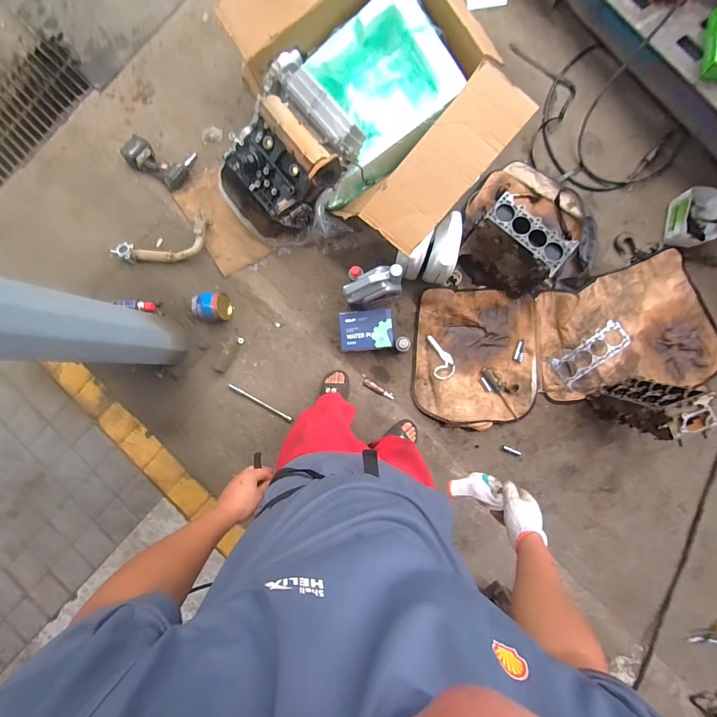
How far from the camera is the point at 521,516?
2.122 ft

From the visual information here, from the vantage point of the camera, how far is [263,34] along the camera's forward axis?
1.22 m

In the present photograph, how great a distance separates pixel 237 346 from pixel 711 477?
2058 mm

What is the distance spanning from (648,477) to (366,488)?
5.102 ft

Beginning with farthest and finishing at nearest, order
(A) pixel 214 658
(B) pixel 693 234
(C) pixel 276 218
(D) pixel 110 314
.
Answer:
1. (B) pixel 693 234
2. (C) pixel 276 218
3. (D) pixel 110 314
4. (A) pixel 214 658

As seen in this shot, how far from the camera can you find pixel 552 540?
1.42m

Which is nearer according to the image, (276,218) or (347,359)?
(276,218)

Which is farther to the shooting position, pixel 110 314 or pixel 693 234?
pixel 693 234

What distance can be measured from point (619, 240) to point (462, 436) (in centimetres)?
108.7

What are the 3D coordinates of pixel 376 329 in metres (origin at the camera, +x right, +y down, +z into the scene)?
(0.075, -0.118, 1.409)

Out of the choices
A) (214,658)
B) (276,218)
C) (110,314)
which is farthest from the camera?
(276,218)

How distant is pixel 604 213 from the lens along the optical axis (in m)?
1.51

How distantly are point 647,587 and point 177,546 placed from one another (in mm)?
1834

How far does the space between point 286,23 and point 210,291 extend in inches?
39.75

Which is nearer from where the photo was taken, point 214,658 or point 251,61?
point 214,658

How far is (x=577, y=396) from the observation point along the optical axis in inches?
57.32

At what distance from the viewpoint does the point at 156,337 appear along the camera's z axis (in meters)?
1.28

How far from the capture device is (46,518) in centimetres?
166.3

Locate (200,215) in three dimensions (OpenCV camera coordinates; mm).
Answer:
(-674, -610, 1468)

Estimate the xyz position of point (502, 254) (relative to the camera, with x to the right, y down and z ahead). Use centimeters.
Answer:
(56.6, -40.9, 135.6)

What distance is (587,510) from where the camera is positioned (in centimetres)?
142.6

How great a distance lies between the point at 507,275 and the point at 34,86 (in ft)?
7.55

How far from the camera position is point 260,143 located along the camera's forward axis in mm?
1293
